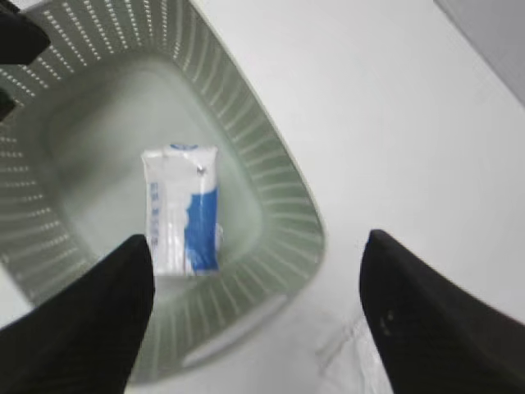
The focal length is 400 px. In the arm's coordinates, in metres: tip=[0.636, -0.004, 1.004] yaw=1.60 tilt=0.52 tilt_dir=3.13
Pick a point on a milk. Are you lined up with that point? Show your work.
Milk: at (182, 208)
Spot straight below the gripper: (249, 235)
Offset right in the image ≈ -0.038 m
Offset up in the image ≈ 0.019 m
Image right, in the arm's axes = (cos(yaw), sin(yaw)) = (cos(1.60), sin(1.60)) = (-0.029, 1.000)
Image up, in the arm's axes = (-sin(yaw), cos(yaw)) = (-1.000, -0.029)
Move = offset right · image right + offset up · image up = -0.038 · (-0.029, 1.000) + 0.019 · (-1.000, -0.029) = (-0.018, -0.039) m
Target = tip + move = (0.636, -0.004) + (-0.018, -0.039) = (0.618, -0.043) m
Distance to move = √((-0.018)² + (-0.039)²) = 0.043 m
Lined up (within 0.02 m)? 0.043 ≥ 0.02, so no
